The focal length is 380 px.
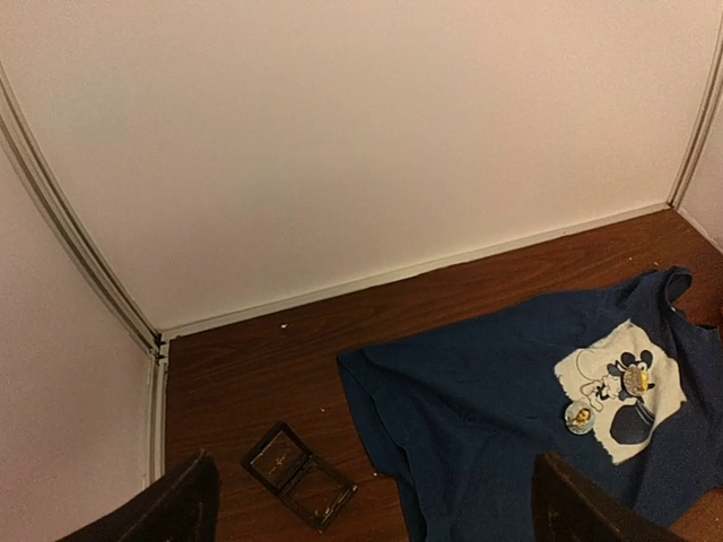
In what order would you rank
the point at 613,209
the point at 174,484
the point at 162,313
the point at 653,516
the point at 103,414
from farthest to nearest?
1. the point at 613,209
2. the point at 162,313
3. the point at 103,414
4. the point at 653,516
5. the point at 174,484

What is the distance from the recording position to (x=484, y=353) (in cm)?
49.8

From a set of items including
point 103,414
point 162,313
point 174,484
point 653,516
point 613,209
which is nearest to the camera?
point 174,484

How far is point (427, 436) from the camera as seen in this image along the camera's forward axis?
0.43m

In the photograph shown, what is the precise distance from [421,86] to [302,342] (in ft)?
1.29

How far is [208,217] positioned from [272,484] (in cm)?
35.8

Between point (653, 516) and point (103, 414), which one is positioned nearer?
point (653, 516)

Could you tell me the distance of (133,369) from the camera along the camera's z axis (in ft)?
1.70

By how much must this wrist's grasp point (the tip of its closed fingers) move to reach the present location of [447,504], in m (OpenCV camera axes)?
(0.084, 0.192, 0.273)

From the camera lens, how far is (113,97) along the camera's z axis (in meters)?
0.34

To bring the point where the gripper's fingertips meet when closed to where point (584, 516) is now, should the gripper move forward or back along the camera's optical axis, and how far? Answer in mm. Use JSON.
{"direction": "back", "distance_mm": 30}

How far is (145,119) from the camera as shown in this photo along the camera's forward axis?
0.37 meters

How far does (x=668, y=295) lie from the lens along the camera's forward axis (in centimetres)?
49.9

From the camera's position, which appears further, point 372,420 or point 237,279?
point 237,279

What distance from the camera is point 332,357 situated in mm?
527

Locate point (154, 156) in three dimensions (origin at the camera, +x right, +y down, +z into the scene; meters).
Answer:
(-0.271, -0.158, 0.406)

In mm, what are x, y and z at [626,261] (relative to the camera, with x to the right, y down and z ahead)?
(475, -39, 600)

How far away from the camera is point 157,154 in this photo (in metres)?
0.41

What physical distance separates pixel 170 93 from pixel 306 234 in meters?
0.28

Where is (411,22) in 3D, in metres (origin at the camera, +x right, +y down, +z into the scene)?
(0.048, -0.310, 0.380)

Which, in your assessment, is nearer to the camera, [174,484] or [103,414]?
[174,484]

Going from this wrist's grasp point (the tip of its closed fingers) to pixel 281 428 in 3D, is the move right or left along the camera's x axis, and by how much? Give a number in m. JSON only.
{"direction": "left", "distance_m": 0.100}

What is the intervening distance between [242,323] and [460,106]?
46.2cm

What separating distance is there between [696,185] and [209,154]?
1.01 m

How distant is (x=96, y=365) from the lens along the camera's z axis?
422 millimetres

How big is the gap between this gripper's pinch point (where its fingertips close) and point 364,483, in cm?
35.6

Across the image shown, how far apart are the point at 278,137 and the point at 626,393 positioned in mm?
573
